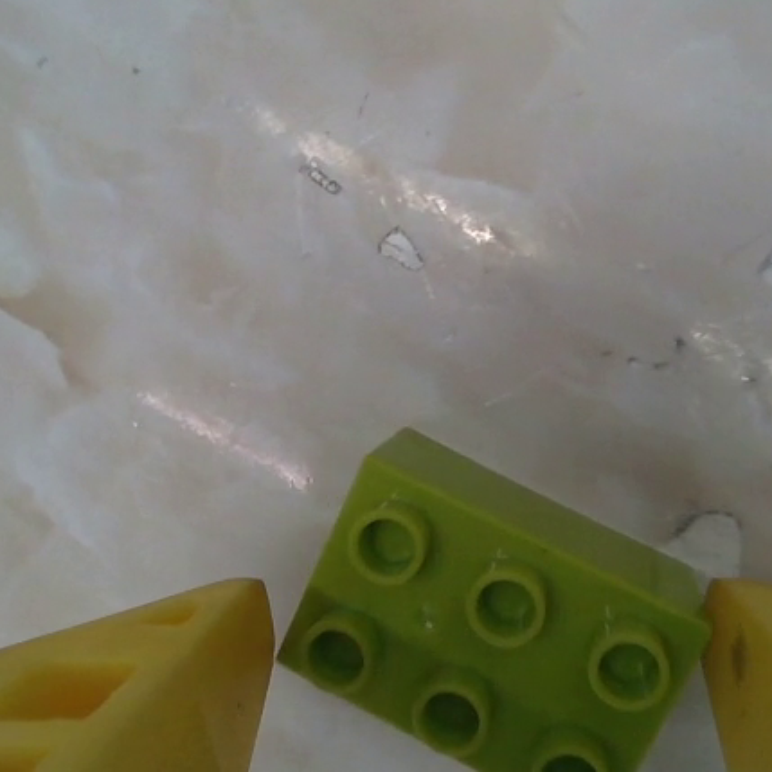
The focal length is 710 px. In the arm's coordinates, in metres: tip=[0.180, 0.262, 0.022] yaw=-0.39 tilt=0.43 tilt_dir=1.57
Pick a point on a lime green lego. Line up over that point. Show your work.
Lime green lego: at (495, 623)
Spot straight below the gripper: (487, 615)
Gap right in the picture ≈ 0.002 m
Gap up in the picture ≈ 0.003 m
Picture right, in the arm's axes = (cos(yaw), sin(yaw)) = (cos(-0.39), sin(-0.39)) = (0.925, -0.380)
Picture up, in the arm's axes = (-sin(yaw), cos(yaw)) = (0.380, 0.925)
Move = gap right × picture right + gap up × picture up = 0.002 × (0.925, -0.380) + 0.003 × (0.380, 0.925) = (0.003, 0.002) m
Target = tip + move = (0.180, 0.262) + (0.003, 0.002) = (0.183, 0.264) m
Distance to move = √(0.003² + 0.002²) = 0.004 m
Lined up before the move (within 0.02 m)? 0.004 < 0.02, so yes
